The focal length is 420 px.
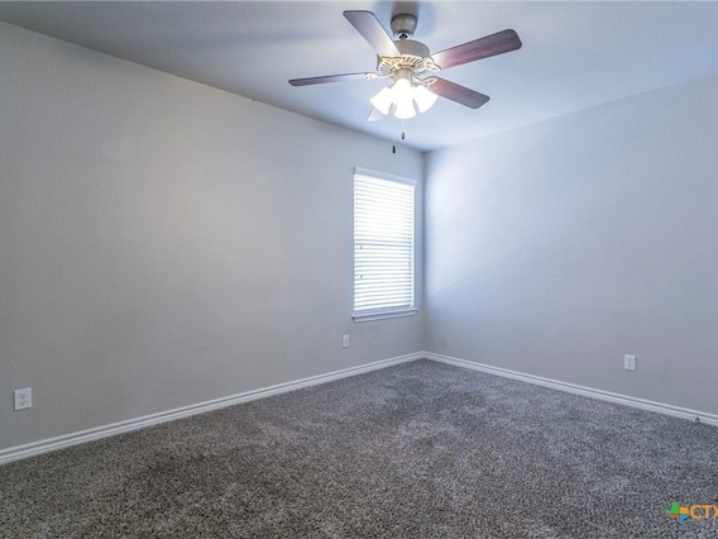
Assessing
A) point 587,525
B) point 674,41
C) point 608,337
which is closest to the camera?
point 587,525

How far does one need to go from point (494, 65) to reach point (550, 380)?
2620 mm

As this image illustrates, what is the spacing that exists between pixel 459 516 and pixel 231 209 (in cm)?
252

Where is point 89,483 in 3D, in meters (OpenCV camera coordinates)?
(-1.33, 1.06, 2.10)

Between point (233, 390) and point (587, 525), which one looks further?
point (233, 390)

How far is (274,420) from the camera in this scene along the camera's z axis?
2.90 m

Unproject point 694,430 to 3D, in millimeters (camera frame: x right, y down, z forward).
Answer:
(2185, 1049, 2655)

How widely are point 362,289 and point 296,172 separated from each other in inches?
50.5

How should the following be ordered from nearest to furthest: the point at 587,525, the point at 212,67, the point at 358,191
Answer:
1. the point at 587,525
2. the point at 212,67
3. the point at 358,191

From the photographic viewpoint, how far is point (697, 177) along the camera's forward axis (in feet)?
9.19

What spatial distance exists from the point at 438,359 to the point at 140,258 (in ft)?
10.1

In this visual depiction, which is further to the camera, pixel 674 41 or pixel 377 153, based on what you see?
pixel 377 153

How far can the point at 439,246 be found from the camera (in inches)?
179

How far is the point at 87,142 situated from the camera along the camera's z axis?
260 centimetres

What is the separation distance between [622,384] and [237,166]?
11.3ft

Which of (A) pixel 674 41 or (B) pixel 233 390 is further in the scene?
(B) pixel 233 390

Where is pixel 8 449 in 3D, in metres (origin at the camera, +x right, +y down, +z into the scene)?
(-1.92, 0.99, 2.34)

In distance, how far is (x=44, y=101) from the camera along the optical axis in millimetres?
2456

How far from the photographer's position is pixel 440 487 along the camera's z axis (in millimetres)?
2011

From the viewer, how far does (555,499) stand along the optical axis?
1901 millimetres

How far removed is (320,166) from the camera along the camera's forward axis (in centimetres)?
375

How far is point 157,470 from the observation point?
7.31 feet

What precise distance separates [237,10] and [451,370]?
11.4ft
